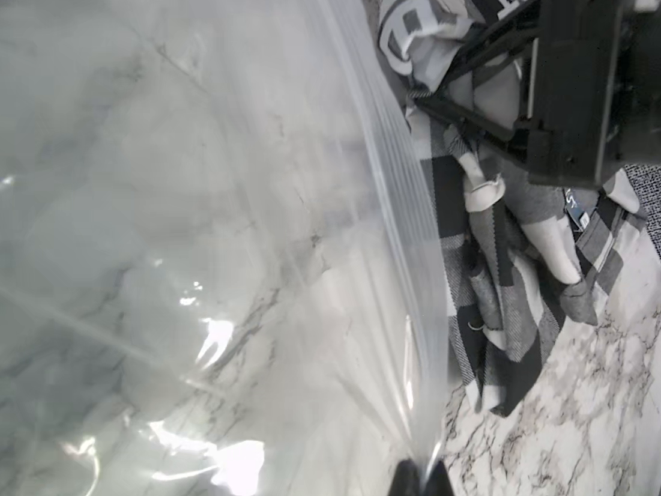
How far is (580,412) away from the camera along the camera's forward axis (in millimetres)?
267

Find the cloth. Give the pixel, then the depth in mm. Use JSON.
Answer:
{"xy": [496, 271], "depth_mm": 199}

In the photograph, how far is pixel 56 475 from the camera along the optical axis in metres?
0.148

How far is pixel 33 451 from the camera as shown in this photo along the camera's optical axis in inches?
5.80

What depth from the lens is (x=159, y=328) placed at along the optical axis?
16.7 cm

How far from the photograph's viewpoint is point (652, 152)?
125 mm

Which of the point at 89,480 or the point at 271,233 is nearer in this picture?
the point at 89,480

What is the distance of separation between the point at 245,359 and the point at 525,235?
153mm

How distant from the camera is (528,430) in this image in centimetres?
24.2

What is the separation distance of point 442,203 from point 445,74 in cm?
6.1

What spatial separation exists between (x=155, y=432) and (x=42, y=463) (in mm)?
30

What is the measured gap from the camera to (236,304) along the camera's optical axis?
0.593 ft

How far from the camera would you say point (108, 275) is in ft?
0.538

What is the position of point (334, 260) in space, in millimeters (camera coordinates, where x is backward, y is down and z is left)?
(-204, 6, -4)

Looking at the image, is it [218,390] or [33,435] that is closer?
[33,435]

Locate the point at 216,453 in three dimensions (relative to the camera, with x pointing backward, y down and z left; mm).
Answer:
(-167, 74, 42)

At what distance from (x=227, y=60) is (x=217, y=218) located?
7.0 centimetres

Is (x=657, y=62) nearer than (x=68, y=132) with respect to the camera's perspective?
Yes
